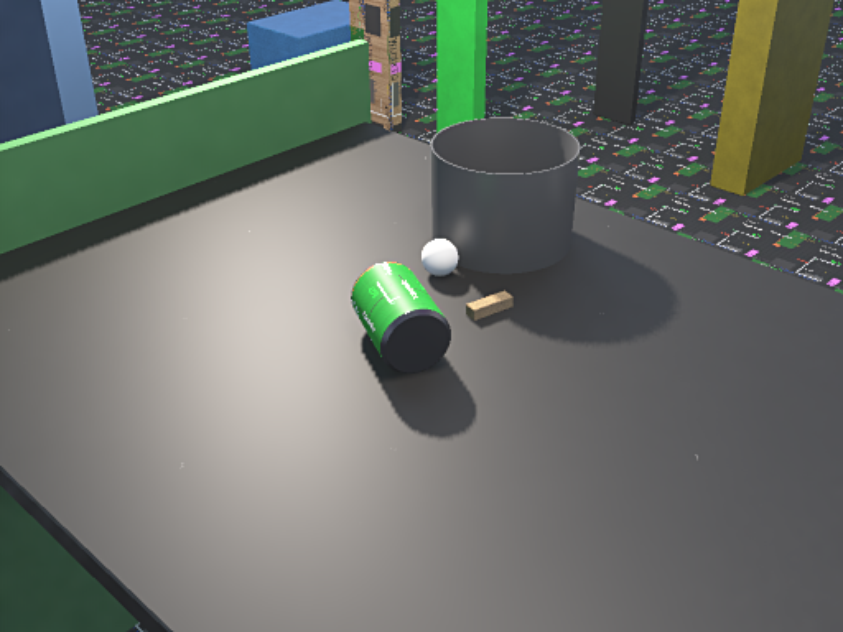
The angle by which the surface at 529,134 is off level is 89°.
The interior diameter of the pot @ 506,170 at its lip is 17.2 centimetres.
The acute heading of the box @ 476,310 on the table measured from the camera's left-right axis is 33°.
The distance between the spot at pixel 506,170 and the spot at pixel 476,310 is 28.1 centimetres.
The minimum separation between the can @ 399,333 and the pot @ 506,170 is 12.0 centimetres.
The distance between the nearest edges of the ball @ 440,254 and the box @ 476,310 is 7.1 centimetres.
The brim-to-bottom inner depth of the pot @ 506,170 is 12.1 centimetres.
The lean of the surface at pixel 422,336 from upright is 0°.
